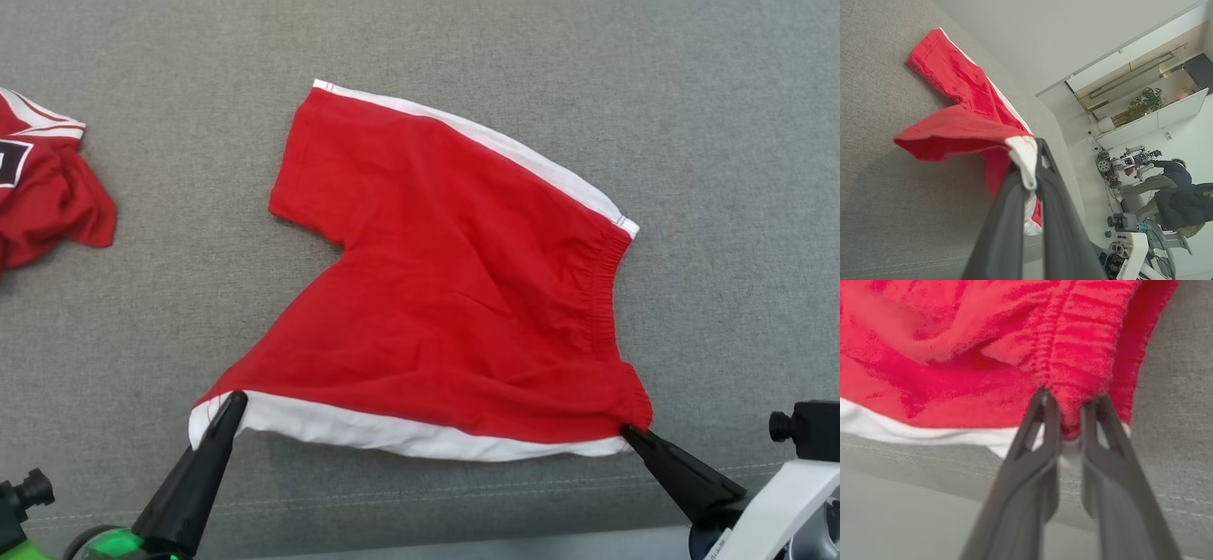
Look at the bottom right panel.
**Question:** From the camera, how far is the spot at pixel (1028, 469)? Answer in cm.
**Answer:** Somewhere near 7.9cm.

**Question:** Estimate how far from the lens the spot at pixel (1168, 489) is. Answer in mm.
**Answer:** It's roughly 176mm from the lens.

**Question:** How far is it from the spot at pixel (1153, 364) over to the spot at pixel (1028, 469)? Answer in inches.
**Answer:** Roughly 4.0in in a straight line.

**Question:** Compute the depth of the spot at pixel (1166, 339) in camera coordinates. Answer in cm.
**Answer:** I'd say 15.5cm.

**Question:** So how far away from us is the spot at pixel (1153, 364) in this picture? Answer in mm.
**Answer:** The spot at pixel (1153, 364) sits about 161mm away.

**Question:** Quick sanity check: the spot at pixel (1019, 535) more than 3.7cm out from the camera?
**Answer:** yes

